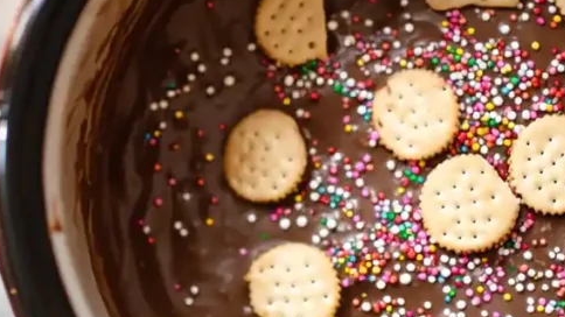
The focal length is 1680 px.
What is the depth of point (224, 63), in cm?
66.3
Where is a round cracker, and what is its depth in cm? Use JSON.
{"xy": [467, 204], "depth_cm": 65.3}
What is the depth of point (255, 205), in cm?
66.2
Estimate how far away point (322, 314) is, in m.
0.651
